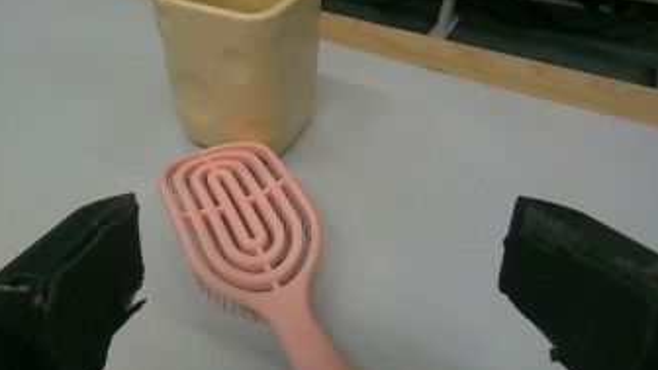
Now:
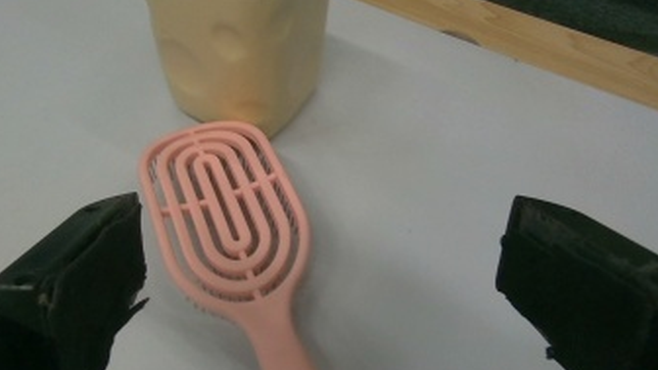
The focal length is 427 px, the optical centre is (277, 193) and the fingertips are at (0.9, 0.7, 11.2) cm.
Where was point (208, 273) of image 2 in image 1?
[229, 267]
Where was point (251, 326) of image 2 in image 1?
[272, 313]
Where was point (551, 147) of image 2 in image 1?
[531, 155]
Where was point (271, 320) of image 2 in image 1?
[290, 307]
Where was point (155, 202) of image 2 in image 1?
[176, 209]
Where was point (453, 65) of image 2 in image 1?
[432, 92]
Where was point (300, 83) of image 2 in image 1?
[299, 108]
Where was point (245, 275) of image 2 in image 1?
[263, 268]
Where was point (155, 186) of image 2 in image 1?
[175, 196]
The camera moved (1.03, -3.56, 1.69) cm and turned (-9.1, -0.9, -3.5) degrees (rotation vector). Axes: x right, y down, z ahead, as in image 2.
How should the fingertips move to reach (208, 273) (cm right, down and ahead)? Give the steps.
In image 1: (229, 267)
Lens distortion: small
Without the rotation = (229, 267) rotated by (9.1, 0.9, 3.5) degrees = (234, 196)
Shift in y = 196 − 273 = -77 px
Pixels from centre = 196 − 193 = 3 px
Depth = (focal length × move down − pixels from centre × move ahead) ÷ shift = (427 × (-3.56) − 3 × 1.69) ÷ (-77) = (-1520.12 − 5.07) ÷ (-77) = -1525.19 ÷ (-77) = 19.8 cm
Right of the camera = (x − centre x) × depth ÷ focal length = (208 − 277) × 19.8 ÷ 427 = -3.2 cm
Down from the camera = (y − centre y) × depth ÷ focal length = (273 − 193) × 19.8 ÷ 427 = 3.7 cm
Offset = (right, down, depth) − fingertips = (-3.2, 3.7, 19.8) − (0.9, 0.7, 11.2) = (-4.1, 3.0, 8.6) cm
If I closed now, would that point be between the fingertips? no
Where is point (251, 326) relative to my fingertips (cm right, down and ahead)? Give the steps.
In image 1: (272, 313)
Lens distortion: small
Without the rotation = (272, 313) rotated by (9.1, 0.9, 3.5) degrees = (274, 242)
Shift in y = 242 − 326 = -84 px
Pixels from centre = 242 − 193 = 49 px
Depth = (focal length × move down − pixels from centre × move ahead) ÷ shift = (427 × (-3.56) − 49 × 1.69) ÷ (-84) = (-1520.12 − 82.81) ÷ (-84) = -1602.93 ÷ (-84) = 19.1 cm
Right of the camera = (x − centre x) × depth ÷ focal length = (251 − 277) × 19.1 ÷ 427 = -1.2 cm
Down from the camera = (y − centre y) × depth ÷ focal length = (326 − 193) × 19.1 ÷ 427 = 5.9 cm
Offset = (right, down, depth) − fingertips = (-1.2, 5.9, 19.1) − (0.9, 0.7, 11.2) = (-2.1, 5.2, 7.9) cm
If I closed now, would that point be between the fingertips? no
